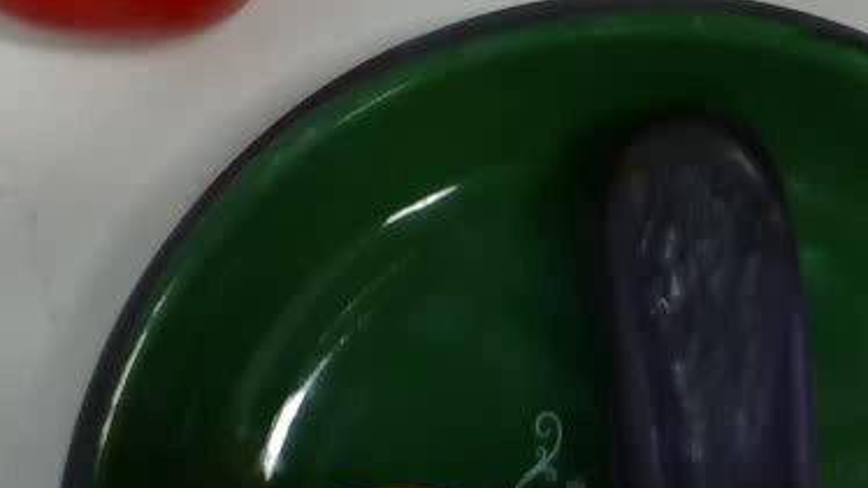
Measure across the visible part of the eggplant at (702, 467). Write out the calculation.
Physical size ≈ 3.5 cm
Endpoints: (620, 476), (814, 457)
Size in pixels = √((814 − 620)² + (476 − 457)²) = 195 px
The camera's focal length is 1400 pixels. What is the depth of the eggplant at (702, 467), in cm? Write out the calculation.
Depth = focal length × physical size ÷ size in pixels = 1400 × 3.5 ÷ 195 = 25.1 cm
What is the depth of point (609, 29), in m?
0.262
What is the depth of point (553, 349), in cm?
28.5
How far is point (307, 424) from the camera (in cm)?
28.0
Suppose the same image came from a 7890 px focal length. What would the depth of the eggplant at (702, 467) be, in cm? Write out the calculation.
Depth = focal length × physical size ÷ size in pixels = 7890 × 3.5 ÷ 195 = 141.6 cm
